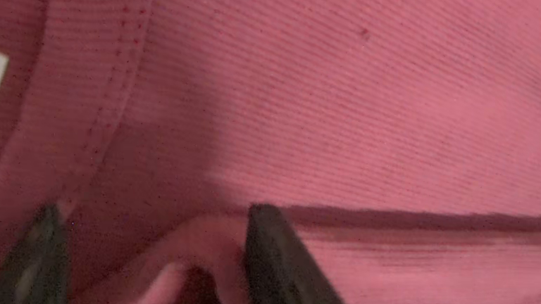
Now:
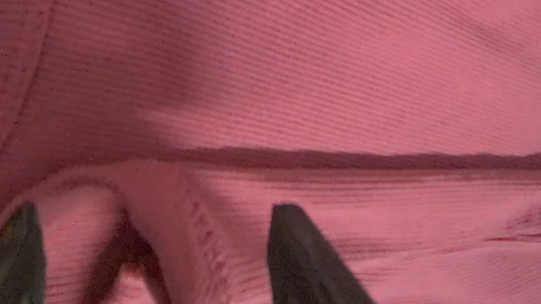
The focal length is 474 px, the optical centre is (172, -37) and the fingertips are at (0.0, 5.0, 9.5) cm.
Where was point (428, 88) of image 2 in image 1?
[499, 148]
